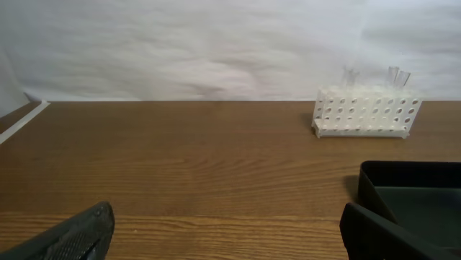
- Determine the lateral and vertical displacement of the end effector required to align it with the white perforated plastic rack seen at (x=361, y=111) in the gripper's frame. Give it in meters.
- 0.234 m to the right and 0.090 m down.
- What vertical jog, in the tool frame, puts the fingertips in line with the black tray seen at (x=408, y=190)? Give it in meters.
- 0.154 m down.
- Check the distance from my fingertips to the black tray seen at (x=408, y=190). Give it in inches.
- 14.3 in.
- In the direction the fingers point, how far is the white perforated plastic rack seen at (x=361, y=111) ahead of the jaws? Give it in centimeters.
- 35.4 cm.
